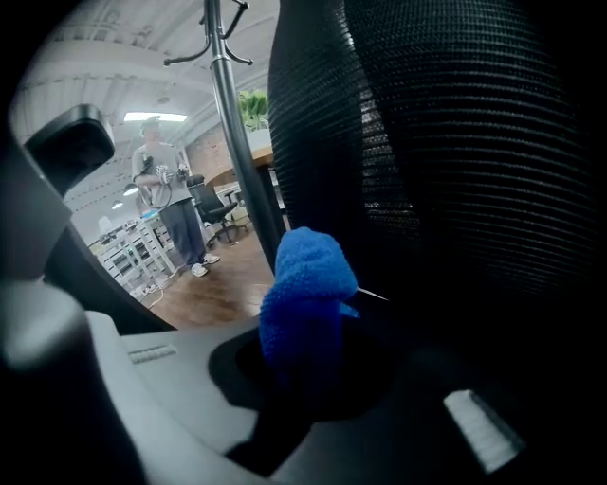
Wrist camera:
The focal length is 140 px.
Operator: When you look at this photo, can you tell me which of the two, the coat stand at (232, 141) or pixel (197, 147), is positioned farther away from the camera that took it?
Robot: Pixel (197, 147)
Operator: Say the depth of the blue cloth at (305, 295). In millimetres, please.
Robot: 65 mm
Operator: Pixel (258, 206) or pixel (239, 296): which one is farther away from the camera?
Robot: Pixel (239, 296)
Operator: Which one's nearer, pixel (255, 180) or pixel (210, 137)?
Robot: Pixel (255, 180)
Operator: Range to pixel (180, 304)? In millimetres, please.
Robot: 894 mm
